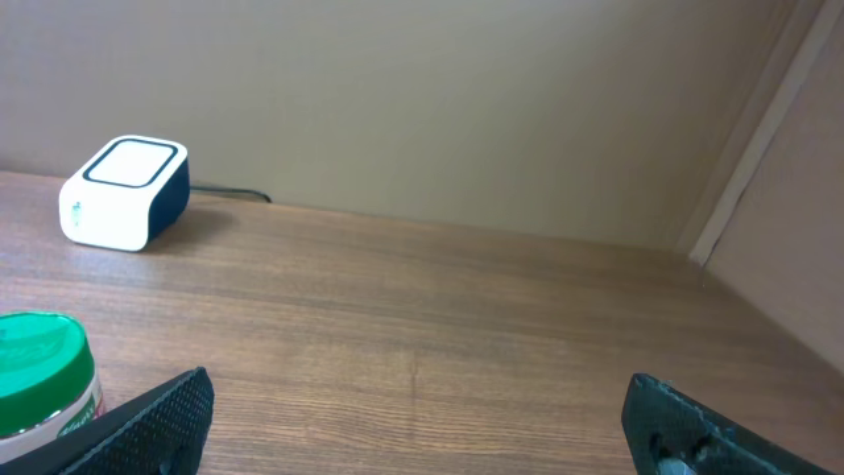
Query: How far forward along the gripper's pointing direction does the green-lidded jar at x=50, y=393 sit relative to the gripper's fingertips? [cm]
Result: 8.0 cm
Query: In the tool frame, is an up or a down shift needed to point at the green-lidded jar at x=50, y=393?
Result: down
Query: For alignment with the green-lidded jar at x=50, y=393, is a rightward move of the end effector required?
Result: no
